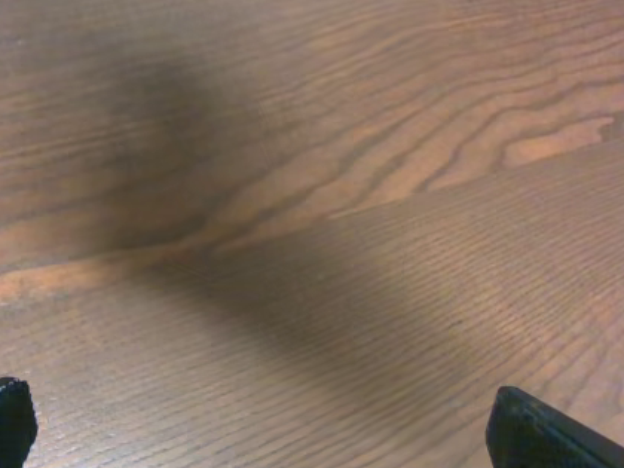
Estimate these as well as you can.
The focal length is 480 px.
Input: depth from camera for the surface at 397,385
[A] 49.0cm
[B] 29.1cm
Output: B
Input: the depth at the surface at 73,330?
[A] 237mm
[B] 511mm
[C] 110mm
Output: A
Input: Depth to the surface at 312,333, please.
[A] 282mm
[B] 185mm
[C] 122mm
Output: A
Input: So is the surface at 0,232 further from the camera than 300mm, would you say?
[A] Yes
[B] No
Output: B
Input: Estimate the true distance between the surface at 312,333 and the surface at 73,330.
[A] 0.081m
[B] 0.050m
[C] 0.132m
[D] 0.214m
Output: C
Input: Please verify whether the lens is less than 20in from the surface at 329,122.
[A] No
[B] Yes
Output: B
